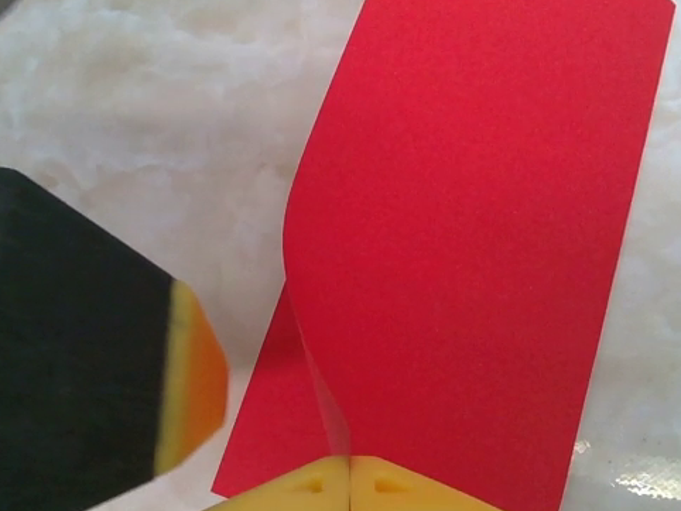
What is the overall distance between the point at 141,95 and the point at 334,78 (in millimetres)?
73

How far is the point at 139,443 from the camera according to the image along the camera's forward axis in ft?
0.28

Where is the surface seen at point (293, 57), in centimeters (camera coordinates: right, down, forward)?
(-1.7, -7.1, 20.3)

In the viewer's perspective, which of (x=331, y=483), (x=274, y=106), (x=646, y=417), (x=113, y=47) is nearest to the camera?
(x=331, y=483)

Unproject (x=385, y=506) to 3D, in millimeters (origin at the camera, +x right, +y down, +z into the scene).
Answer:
(6, 33, 71)

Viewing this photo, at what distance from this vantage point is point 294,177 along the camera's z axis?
0.19 m

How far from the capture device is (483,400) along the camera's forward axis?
15.6cm

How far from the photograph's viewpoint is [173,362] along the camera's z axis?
0.10 m

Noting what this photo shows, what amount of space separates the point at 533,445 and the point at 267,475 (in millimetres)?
76

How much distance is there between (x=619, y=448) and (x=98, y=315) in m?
0.14

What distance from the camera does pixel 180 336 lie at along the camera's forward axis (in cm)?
9.7

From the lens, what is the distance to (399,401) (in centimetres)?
16.0

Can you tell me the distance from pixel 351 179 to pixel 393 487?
12.1 cm

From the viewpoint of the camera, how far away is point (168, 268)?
18.6 cm

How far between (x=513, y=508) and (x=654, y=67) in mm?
143

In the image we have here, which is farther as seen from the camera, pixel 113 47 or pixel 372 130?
pixel 113 47

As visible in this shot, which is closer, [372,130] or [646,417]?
[646,417]

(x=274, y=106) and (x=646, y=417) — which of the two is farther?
(x=274, y=106)

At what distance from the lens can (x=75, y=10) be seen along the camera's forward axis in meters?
0.23

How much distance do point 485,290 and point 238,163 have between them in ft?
0.31

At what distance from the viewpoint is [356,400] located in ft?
0.53

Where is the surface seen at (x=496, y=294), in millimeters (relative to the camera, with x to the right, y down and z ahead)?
(46, 12, 164)

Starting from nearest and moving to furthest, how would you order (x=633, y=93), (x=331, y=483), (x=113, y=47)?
(x=331, y=483) < (x=633, y=93) < (x=113, y=47)
